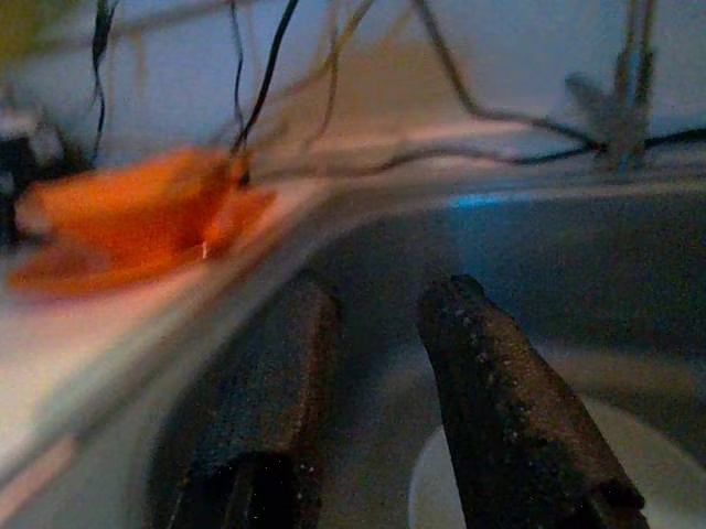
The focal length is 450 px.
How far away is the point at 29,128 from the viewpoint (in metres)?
0.572

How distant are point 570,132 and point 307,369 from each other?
41.6cm

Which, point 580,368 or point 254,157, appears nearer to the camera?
point 580,368

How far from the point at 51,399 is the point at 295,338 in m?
0.203

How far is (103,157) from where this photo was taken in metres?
0.620

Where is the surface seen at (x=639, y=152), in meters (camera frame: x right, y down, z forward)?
(0.228, -0.085, 0.347)

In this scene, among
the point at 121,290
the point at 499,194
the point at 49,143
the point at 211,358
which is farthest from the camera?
the point at 49,143

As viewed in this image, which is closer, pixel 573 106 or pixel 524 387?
pixel 524 387

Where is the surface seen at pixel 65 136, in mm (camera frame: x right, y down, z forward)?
(-420, -181, 637)

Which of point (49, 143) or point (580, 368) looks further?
point (49, 143)

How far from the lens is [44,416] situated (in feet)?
0.656

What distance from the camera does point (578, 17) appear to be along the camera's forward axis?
1.211 ft

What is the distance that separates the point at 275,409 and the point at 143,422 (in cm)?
15.7

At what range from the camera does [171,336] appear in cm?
24.8

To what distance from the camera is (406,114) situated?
463 mm

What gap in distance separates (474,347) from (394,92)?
0.427 m

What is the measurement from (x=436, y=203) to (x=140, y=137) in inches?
16.66

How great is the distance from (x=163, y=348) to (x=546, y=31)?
39.6cm

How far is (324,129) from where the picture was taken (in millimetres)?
501

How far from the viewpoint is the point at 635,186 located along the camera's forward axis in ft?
1.117

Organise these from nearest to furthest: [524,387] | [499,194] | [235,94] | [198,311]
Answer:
[524,387], [198,311], [499,194], [235,94]

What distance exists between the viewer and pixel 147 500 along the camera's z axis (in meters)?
0.157

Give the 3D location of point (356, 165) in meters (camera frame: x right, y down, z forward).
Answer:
(0.004, -0.106, 0.496)
